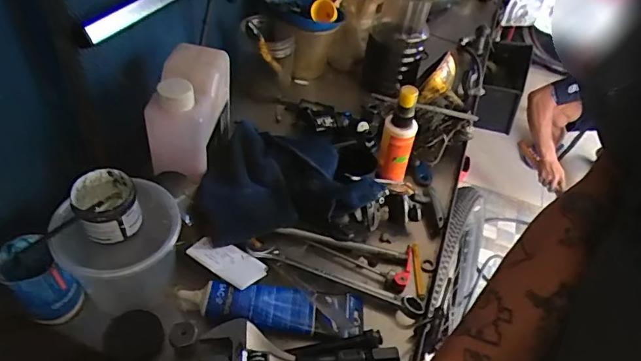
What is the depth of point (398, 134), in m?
0.587
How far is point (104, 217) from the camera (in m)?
0.399
